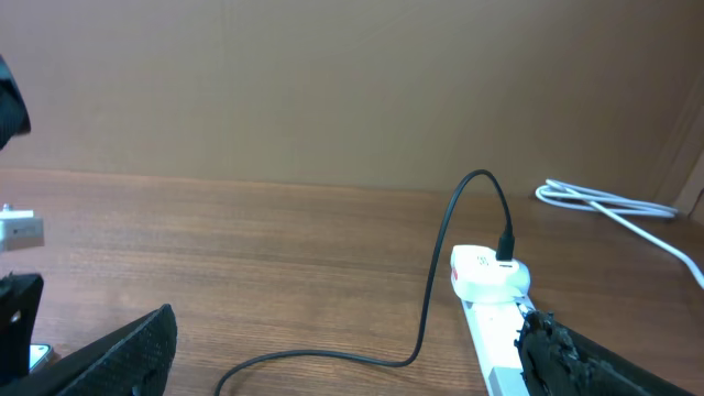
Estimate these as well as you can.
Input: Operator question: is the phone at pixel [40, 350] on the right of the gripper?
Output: No
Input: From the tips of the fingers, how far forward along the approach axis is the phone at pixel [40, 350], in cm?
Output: Estimated 14.0 centimeters.
